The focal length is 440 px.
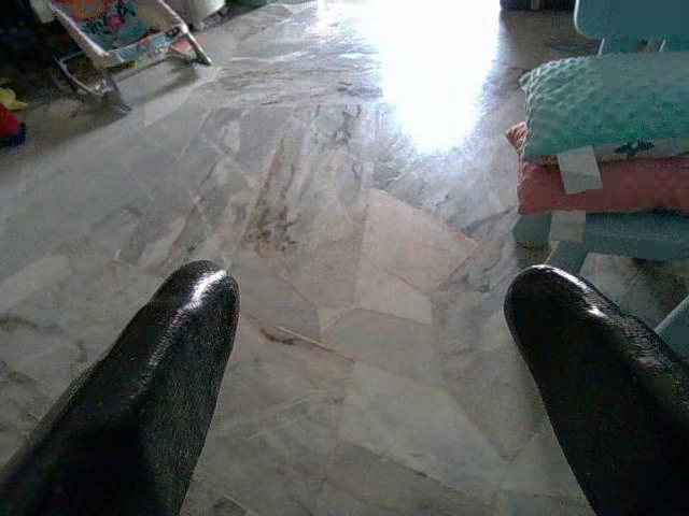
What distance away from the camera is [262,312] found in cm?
101.5

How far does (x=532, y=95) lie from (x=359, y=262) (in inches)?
21.38

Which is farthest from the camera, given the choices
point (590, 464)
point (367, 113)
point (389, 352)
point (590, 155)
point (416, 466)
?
point (367, 113)

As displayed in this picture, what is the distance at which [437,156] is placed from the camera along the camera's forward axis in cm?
136.1

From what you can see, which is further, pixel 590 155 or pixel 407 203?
pixel 407 203

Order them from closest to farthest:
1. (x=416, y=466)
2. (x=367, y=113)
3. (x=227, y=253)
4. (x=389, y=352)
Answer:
(x=416, y=466) → (x=389, y=352) → (x=227, y=253) → (x=367, y=113)

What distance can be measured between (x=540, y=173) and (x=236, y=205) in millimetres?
859

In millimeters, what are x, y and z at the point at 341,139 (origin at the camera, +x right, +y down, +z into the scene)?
(-18, -394, 1459)

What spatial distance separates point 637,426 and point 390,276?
993 millimetres

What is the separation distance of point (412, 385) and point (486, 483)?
0.21m

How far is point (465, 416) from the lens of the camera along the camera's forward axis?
2.719ft

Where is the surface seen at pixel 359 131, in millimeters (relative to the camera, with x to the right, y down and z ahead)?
(40, -427, 1486)

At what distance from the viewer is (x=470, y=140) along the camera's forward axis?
1.40 meters

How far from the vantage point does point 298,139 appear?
1.48 m

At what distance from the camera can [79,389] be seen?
0.196ft

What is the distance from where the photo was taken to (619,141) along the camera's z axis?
25.00 inches

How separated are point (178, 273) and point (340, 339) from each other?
0.88 m

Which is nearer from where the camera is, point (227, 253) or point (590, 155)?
point (590, 155)

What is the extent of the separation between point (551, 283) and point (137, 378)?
0.252 ft

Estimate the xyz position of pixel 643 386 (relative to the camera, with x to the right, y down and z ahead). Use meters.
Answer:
(0.043, 0.019, 0.063)

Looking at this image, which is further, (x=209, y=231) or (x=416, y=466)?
(x=209, y=231)

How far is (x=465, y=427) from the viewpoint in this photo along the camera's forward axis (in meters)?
0.82

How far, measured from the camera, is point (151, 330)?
0.230ft
